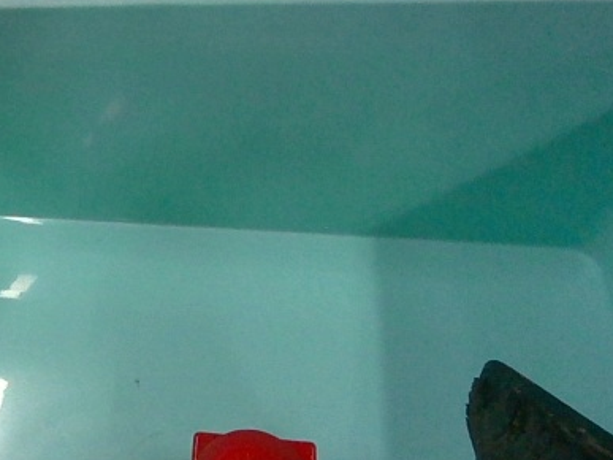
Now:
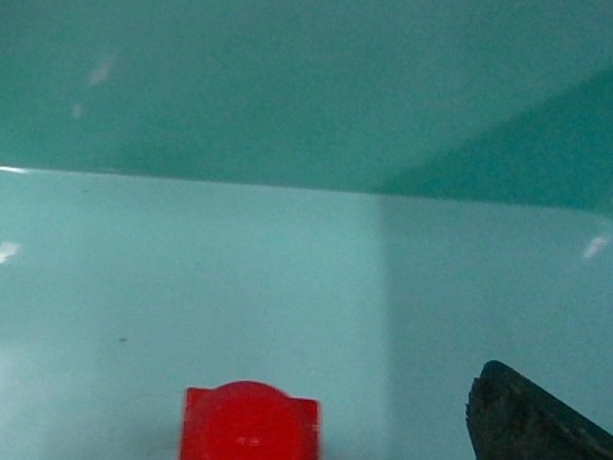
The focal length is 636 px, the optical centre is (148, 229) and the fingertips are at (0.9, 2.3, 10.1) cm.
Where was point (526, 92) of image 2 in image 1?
[511, 145]
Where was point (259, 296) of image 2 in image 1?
[262, 337]
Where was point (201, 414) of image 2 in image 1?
out of view
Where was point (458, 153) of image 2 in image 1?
[447, 198]
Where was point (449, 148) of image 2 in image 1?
[438, 194]
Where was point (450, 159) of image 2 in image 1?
[440, 204]
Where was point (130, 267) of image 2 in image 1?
[142, 311]
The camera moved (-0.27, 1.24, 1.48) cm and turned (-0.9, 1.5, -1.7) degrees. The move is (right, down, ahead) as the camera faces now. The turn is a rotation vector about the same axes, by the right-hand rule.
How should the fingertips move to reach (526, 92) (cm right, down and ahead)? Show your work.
In image 1: (511, 145)
Lens distortion: small
Without the rotation = (511, 145) rotated by (0.9, -1.5, 1.7) degrees = (492, 147)
Shift in y = 147 − 92 = 55 px
Pixels from centre = 147 − 229 = -82 px
Depth = (focal length × move down − pixels from centre × move ahead) ÷ shift = (636 × 1.24 − (-82) × 1.48) ÷ 55 = (788.64 − (-121.36)) ÷ 55 = 910 ÷ 55 = 16.5 cm
Right of the camera = (x − centre x) × depth ÷ focal length = (526 − 148) × 16.5 ÷ 636 = 9.8 cm
Down from the camera = (y − centre y) × depth ÷ focal length = (92 − 229) × 16.5 ÷ 636 = -3.6 cm
Offset = (right, down, depth) − fingertips = (9.8, -3.6, 16.5) − (0.9, 2.3, 10.1) = (8.9, -5.9, 6.4) cm
Is that point where the fingertips would close? no
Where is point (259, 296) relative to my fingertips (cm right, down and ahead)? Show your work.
In image 1: (262, 337)
Lens distortion: small
Without the rotation = (262, 337) rotated by (0.9, -1.5, 1.7) degrees = (242, 329)
Shift in y = 329 − 296 = 33 px
Pixels from centre = 329 − 229 = 100 px
Depth = (focal length × move down − pixels from centre × move ahead) ÷ shift = (636 × 1.24 − 100 × 1.48) ÷ 33 = (788.64 − 148) ÷ 33 = 640.64 ÷ 33 = 19.4 cm
Right of the camera = (x − centre x) × depth ÷ focal length = (259 − 148) × 19.4 ÷ 636 = 3.4 cm
Down from the camera = (y − centre y) × depth ÷ focal length = (296 − 229) × 19.4 ÷ 636 = 2.0 cm
Offset = (right, down, depth) − fingertips = (3.4, 2.0, 19.4) − (0.9, 2.3, 10.1) = (2.5, -0.3, 9.3) cm
Is that point where the fingertips would close? no
